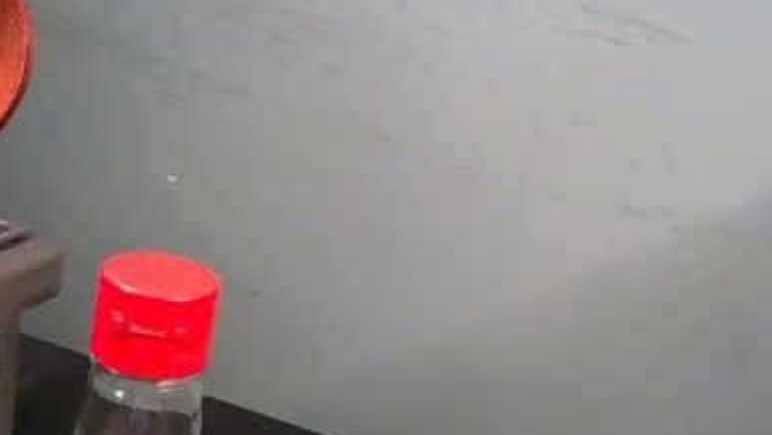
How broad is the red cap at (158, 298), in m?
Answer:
approximately 0.028 m
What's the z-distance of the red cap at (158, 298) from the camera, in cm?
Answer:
approximately 18.4 cm
